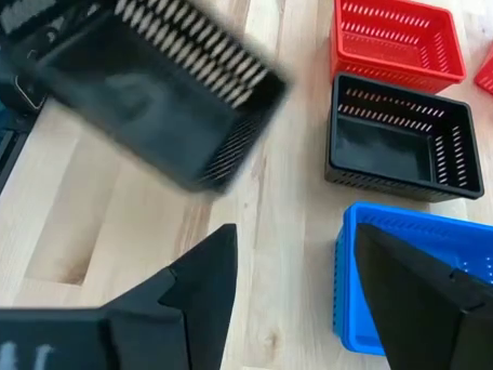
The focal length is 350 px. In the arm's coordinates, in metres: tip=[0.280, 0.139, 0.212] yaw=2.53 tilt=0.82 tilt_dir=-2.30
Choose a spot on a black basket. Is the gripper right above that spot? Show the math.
Black basket: at (401, 152)
Spot straight below the gripper: (245, 310)
Gap right in the picture ≈ 0.176 m
Gap up in the picture ≈ 0.174 m
Picture right, in the arm's axes = (cos(yaw), sin(yaw)) = (cos(2.53), sin(2.53)) = (-0.819, 0.574)
Picture up, in the arm's axes = (-sin(yaw), cos(yaw)) = (-0.574, -0.819)
Move = gap right · picture right + gap up · picture up = 0.176 · (-0.819, 0.574) + 0.174 · (-0.574, -0.819) = (-0.244, -0.041) m
New position = tip + move = (0.280, 0.139) + (-0.244, -0.041) = (0.036, 0.098) m
Length of the move = √((-0.244)² + (-0.041)²) = 0.247 m
Lined up (within 0.02 m)? 0.247 ≥ 0.02, so no
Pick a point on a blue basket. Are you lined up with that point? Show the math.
Blue basket: at (472, 246)
Spot straight below the gripper: (245, 310)
Gap right in the picture ≈ 0.213 m
Gap up in the picture ≈ 0.057 m
Picture right, in the arm's axes = (cos(yaw), sin(yaw)) = (cos(2.53), sin(2.53)) = (-0.819, 0.574)
Picture up, in the arm's axes = (-sin(yaw), cos(yaw)) = (-0.574, -0.819)
Move = gap right · picture right + gap up · picture up = 0.213 · (-0.819, 0.574) + 0.057 · (-0.574, -0.819) = (-0.207, 0.076) m
New position = tip + move = (0.280, 0.139) + (-0.207, 0.076) = (0.073, 0.215) m
Length of the move = √((-0.207)² + 0.076²) = 0.221 m
Lined up (within 0.02 m)? 0.221 ≥ 0.02, so no
